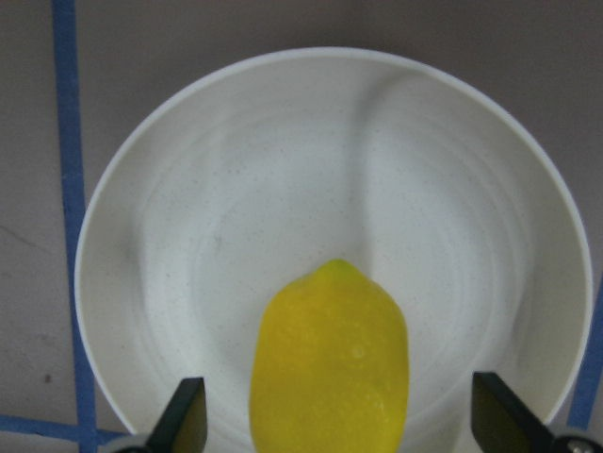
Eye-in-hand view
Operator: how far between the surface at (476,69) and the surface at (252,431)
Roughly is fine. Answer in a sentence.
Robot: The surface at (476,69) and the surface at (252,431) sit about 6 inches from each other.
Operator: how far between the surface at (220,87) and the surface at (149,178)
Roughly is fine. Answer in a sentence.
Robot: The surface at (220,87) and the surface at (149,178) sit about 2 inches from each other.
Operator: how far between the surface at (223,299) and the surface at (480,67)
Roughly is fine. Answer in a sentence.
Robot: The surface at (223,299) and the surface at (480,67) sit about 6 inches from each other.
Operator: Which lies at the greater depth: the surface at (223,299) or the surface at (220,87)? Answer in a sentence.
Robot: For the surface at (223,299) versus the surface at (220,87), the deeper object is the surface at (223,299).
